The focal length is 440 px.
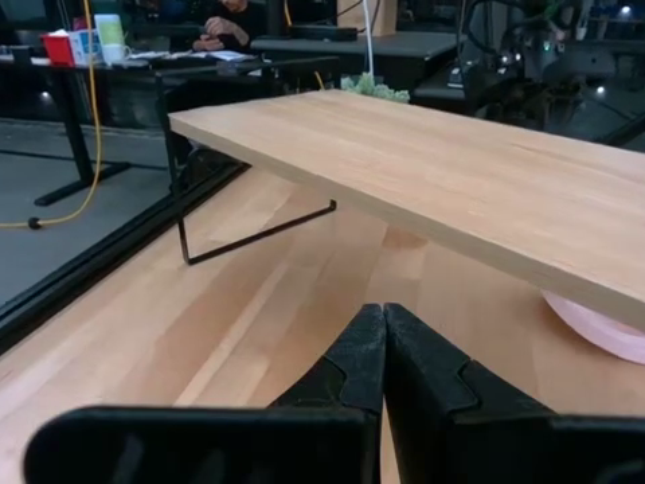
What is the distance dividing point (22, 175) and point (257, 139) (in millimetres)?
3620

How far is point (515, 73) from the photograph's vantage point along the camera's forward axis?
0.485 m

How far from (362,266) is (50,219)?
8.816 feet

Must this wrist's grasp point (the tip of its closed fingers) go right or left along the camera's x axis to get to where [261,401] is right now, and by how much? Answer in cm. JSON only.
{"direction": "left", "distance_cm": 5.6}

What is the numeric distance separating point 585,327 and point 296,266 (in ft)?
0.857

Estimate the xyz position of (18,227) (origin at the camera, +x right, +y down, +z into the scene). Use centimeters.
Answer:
(-169.9, -7.8, 249.2)

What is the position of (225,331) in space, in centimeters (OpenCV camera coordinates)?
(-7.8, 7.2, 35.4)

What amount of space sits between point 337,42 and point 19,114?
14.789 ft

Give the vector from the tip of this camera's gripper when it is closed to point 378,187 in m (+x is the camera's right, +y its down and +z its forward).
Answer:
(0.013, -0.048, 0.113)

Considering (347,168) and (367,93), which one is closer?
(347,168)

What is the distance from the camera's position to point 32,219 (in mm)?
2533

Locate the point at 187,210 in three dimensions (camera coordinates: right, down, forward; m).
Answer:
(-0.171, -0.040, 0.561)

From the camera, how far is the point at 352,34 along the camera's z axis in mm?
1120

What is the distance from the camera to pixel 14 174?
3.229 meters

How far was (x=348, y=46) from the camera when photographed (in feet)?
3.433

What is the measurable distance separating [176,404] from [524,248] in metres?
0.238

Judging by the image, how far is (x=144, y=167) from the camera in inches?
133.51

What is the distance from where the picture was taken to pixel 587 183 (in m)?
0.232

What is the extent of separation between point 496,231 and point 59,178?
3.615m

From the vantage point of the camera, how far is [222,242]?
487mm

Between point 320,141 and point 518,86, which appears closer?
point 320,141

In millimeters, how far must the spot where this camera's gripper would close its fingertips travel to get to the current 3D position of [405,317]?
16

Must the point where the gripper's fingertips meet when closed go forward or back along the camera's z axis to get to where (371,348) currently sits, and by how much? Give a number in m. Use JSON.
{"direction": "back", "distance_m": 0.032}

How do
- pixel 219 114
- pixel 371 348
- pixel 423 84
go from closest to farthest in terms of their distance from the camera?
pixel 371 348
pixel 219 114
pixel 423 84

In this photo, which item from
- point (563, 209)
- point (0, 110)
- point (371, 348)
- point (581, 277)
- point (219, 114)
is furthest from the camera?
point (0, 110)

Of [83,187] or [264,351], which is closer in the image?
[264,351]

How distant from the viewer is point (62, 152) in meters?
3.663
